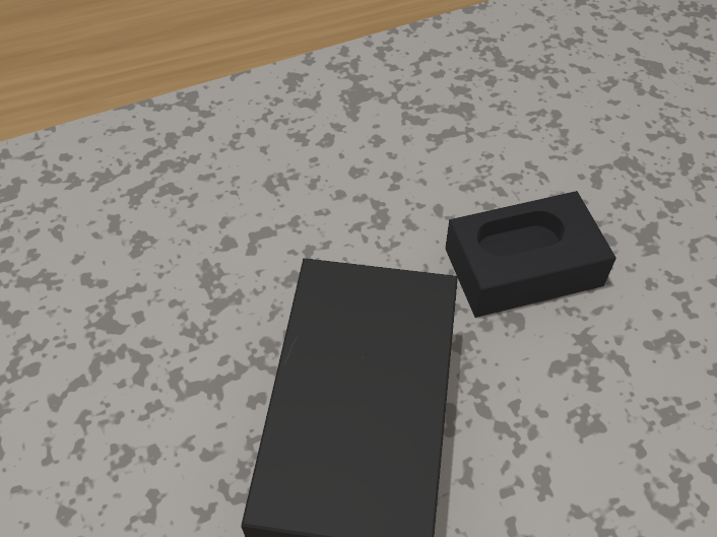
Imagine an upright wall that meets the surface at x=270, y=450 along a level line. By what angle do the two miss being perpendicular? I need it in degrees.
0 degrees
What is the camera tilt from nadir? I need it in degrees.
36 degrees
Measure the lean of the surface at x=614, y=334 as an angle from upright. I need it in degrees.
90 degrees
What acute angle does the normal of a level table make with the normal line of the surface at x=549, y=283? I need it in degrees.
90 degrees
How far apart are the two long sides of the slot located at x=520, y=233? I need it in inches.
0.8 in
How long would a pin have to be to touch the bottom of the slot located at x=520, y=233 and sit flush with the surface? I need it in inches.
0.4 in
